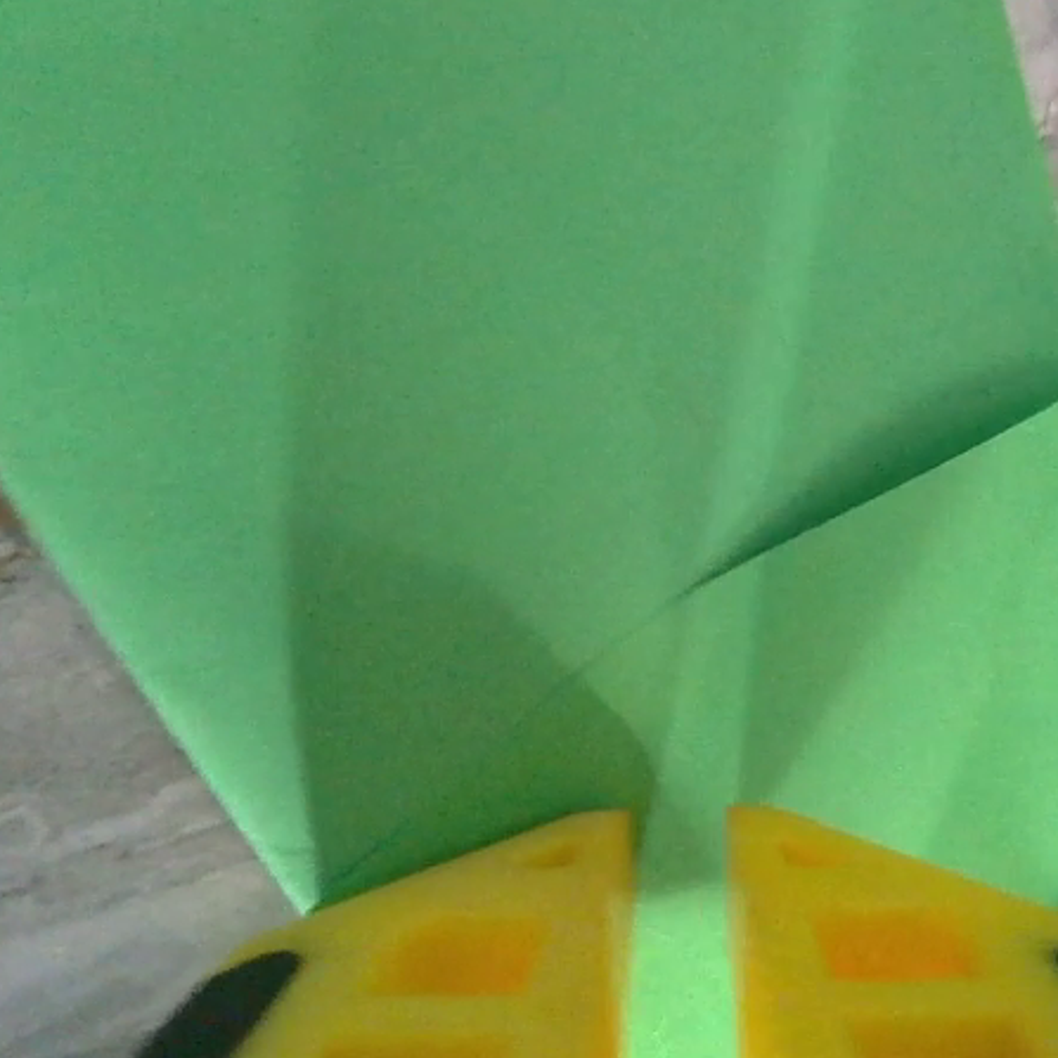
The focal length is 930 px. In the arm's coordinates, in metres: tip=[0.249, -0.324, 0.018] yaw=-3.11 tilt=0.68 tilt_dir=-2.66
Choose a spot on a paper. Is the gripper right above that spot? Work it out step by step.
Paper: pixel (600, 368)
Where the gripper would land: (665, 855)
Error right in the image: about -0.007 m
Error up in the image: about 0.048 m
Image right, in the arm's axes = (cos(yaw), sin(yaw)) = (cos(-3.11), sin(-3.11)) = (-1.000, -0.032)
Image up, in the arm's axes = (-sin(yaw), cos(yaw)) = (0.032, -1.000)
Move = error right * image right + error up * image up = -0.007 * (-1.000, -0.032) + 0.048 * (0.032, -1.000) = (0.009, -0.048) m
New position = tip + move = (0.249, -0.324) + (0.009, -0.048) = (0.258, -0.372) m
Distance to move = sqrt(0.009^2 + (-0.048)^2) = 0.049 m
Lined up (within 0.02 m)? 0.049 >= 0.02, so no
